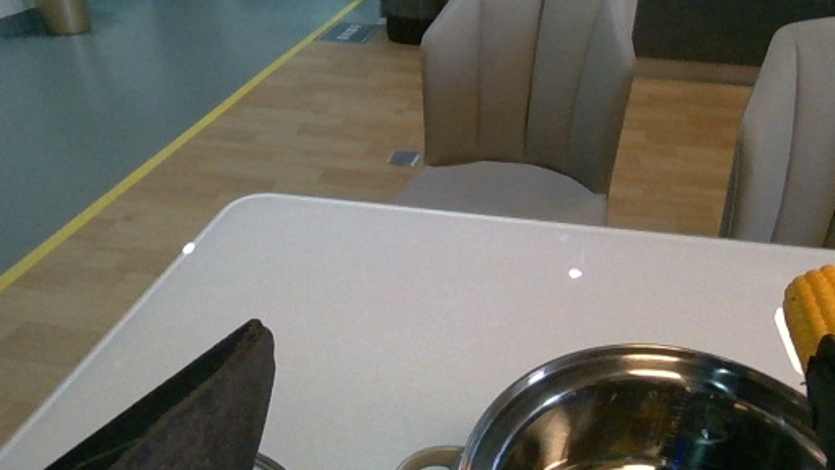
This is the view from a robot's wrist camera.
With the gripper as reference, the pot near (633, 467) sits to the right.
